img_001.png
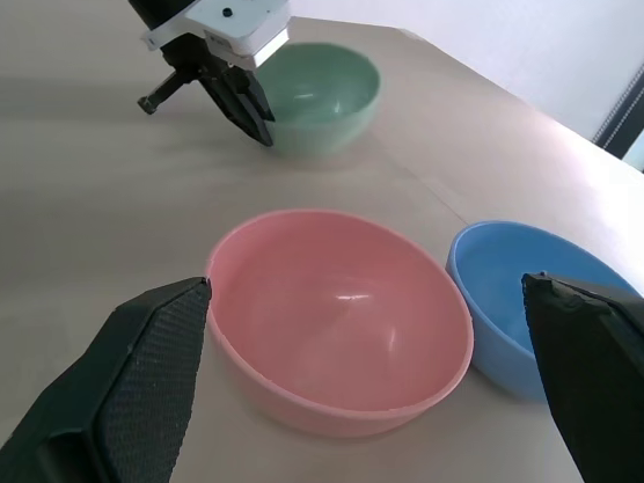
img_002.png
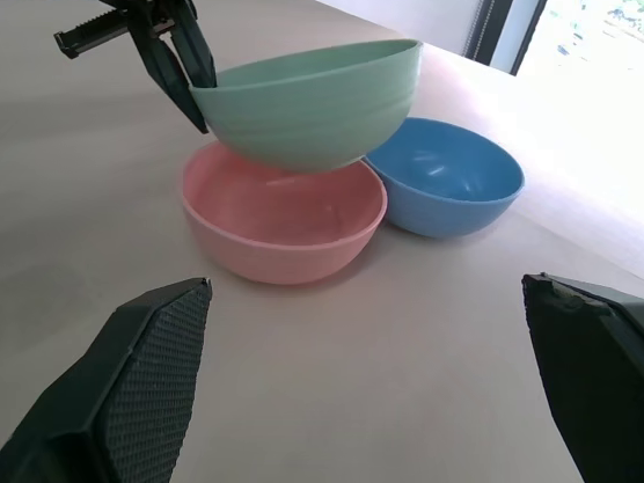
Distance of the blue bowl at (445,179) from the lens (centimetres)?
39.0 centimetres
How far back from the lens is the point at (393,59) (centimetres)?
22.7 centimetres
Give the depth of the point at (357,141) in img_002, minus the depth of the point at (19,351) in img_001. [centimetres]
4.2 centimetres
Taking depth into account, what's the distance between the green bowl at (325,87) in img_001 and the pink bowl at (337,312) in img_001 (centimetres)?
25.1 centimetres
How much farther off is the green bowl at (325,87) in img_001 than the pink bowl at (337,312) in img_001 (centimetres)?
16.5 centimetres
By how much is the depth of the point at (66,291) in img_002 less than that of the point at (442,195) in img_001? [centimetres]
17.3 centimetres
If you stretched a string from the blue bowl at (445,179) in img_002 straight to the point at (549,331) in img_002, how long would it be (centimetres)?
31.7 centimetres
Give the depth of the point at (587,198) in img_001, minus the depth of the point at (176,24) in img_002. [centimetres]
25.3 centimetres
